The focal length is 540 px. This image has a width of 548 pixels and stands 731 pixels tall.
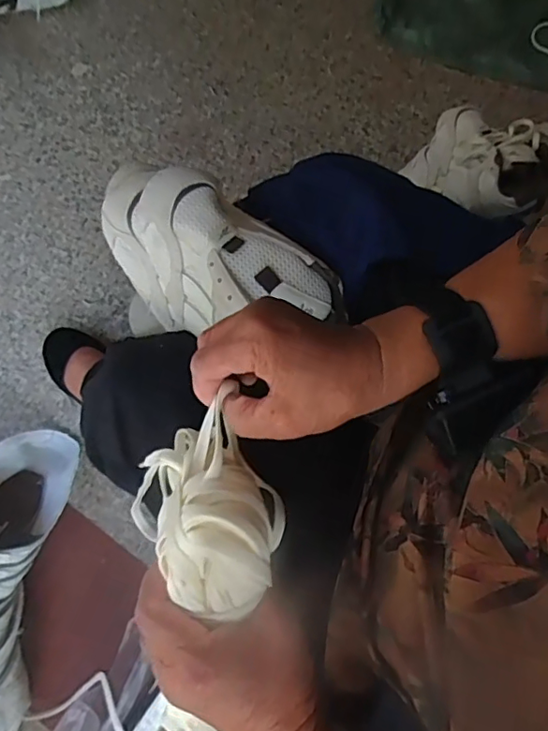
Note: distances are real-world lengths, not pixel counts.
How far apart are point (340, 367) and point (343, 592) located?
0.153m

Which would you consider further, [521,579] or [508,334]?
[508,334]

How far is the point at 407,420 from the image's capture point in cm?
36.1

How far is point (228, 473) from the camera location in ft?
1.015

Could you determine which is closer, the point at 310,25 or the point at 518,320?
the point at 518,320

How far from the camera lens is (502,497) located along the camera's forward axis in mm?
253

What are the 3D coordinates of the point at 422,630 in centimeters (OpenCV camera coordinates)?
(8.4, 14.5, 30.8)

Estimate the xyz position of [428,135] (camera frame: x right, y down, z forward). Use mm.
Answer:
(307, -455, 1015)

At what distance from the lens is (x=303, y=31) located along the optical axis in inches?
44.44

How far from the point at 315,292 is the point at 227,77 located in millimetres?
861

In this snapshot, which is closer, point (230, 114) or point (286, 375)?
point (286, 375)

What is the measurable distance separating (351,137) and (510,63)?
39.1cm

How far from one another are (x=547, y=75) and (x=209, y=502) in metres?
1.199

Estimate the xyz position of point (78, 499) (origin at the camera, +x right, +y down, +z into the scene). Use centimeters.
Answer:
(-28.5, 19.3, 83.1)

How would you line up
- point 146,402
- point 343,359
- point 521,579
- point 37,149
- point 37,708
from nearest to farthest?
point 521,579, point 343,359, point 146,402, point 37,708, point 37,149

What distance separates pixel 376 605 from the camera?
1.127 feet

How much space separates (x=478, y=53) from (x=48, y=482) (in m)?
1.137

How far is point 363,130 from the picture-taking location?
102.1 cm

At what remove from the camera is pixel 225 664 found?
30.9 centimetres

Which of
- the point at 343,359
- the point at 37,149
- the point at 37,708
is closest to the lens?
the point at 343,359

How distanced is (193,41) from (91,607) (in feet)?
3.607

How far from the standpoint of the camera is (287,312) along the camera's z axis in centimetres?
30.7

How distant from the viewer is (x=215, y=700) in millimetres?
306
